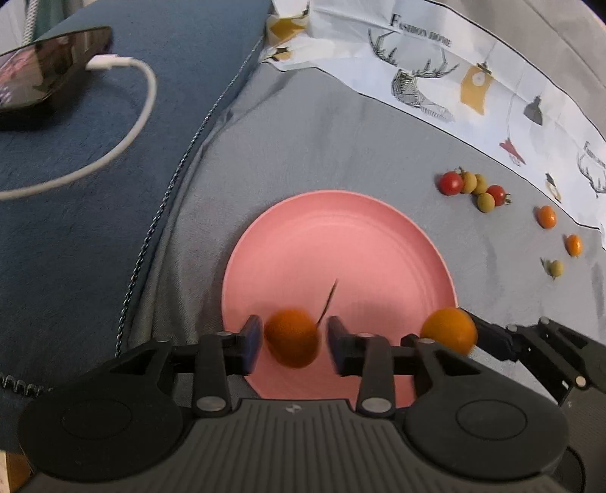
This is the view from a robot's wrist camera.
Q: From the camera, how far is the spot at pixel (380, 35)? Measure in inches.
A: 15.5 in
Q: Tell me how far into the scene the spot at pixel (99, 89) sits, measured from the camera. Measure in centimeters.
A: 10.3 cm
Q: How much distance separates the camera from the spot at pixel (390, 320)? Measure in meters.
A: 0.224 m
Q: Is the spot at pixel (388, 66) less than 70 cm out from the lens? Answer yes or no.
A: Yes
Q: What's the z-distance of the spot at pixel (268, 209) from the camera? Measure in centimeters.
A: 22.2 cm
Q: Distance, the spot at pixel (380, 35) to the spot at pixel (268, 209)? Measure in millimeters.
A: 448 mm
